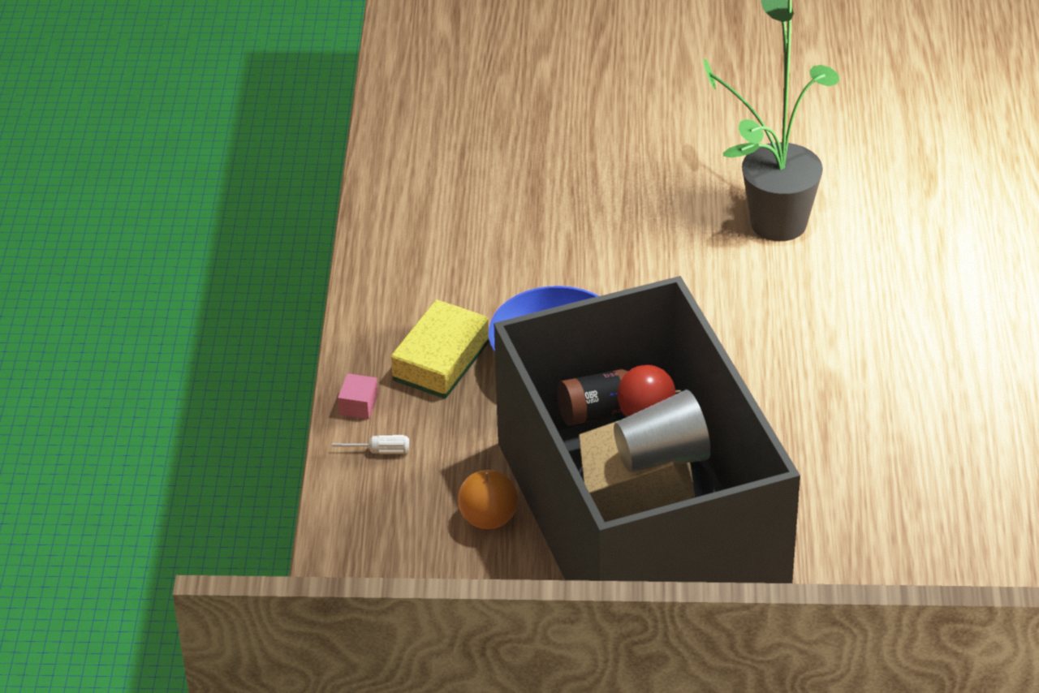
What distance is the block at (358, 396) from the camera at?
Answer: ~2.81 metres
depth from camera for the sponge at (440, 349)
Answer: ~2.84 metres
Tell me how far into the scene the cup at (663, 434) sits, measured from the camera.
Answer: ~2.56 metres
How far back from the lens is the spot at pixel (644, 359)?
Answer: ~2.77 metres
